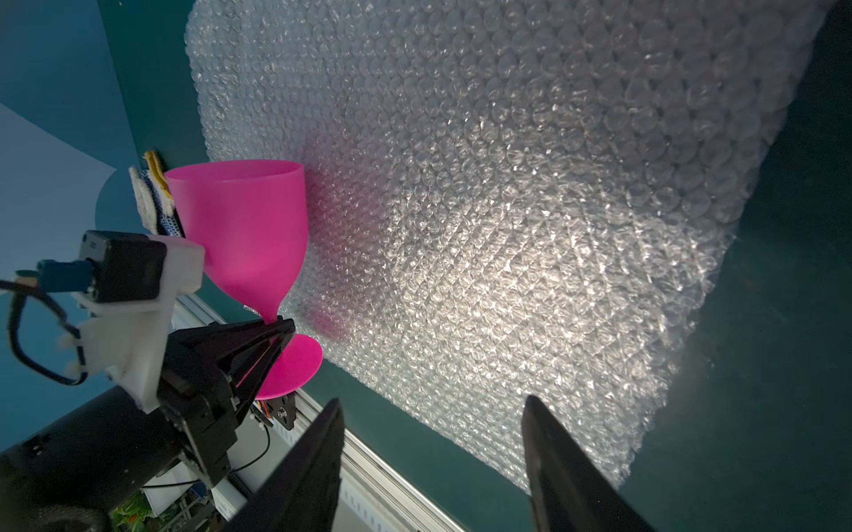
### If we want the gripper closer to the bubbles near (323, 193), do we nudge it right or left?
left

### Are the jaws located right of the pink goblet near (243, 230) in this frame? Answer yes or no.
yes

### Moving 50 mm along the pointing direction, do the gripper's fingertips overshoot the pink goblet near (243, 230)? Answer yes or no.
no

